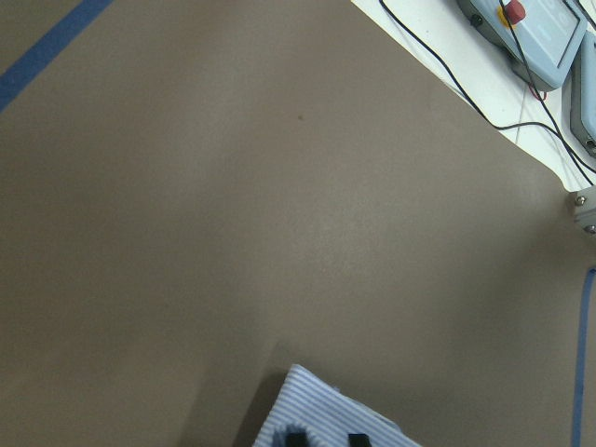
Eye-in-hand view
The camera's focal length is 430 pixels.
- What's the distance to the spot at 154,106 from the camera position?
A) 0.218 meters
B) 0.132 meters
- A
- How far away from the viewer does the spot at 261,52 sit?
A) 0.479 meters
B) 0.876 meters
C) 0.262 meters
- C
- Which is the more distant of the spot at 516,137 and the spot at 250,141?
A) the spot at 250,141
B) the spot at 516,137
- B
